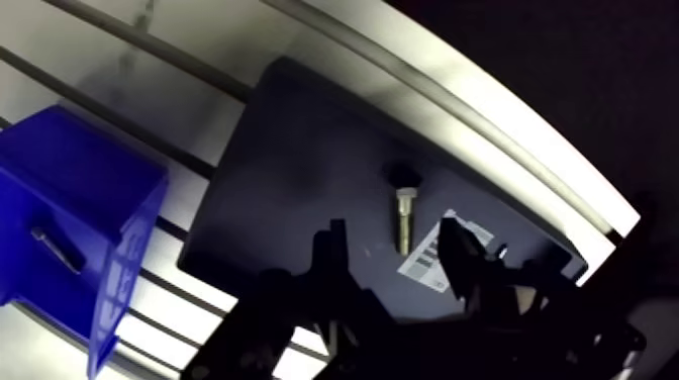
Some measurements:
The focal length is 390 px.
Prompt: Any dark tray in view?
Response: yes

